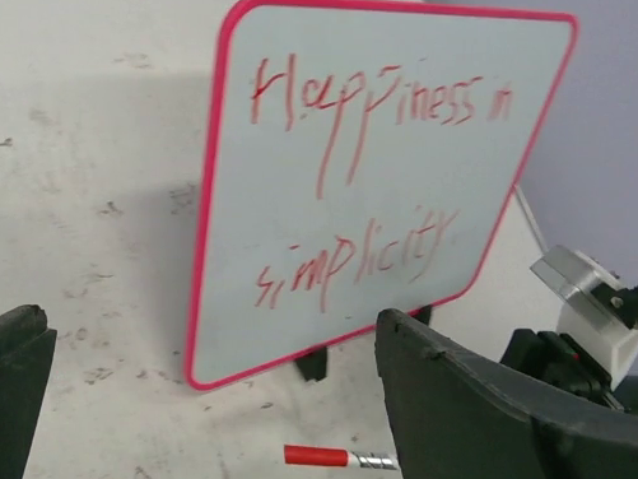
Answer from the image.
Of the point at (80,38) and the point at (327,167), the camera is farther from the point at (80,38).
The depth of the point at (526,5) is 85 cm.
The real-world distance between the point at (526,5) and the point at (327,167) is approximately 62 cm.
Between the point at (52,418) and the point at (616,271), the object deeper in the scene is the point at (616,271).
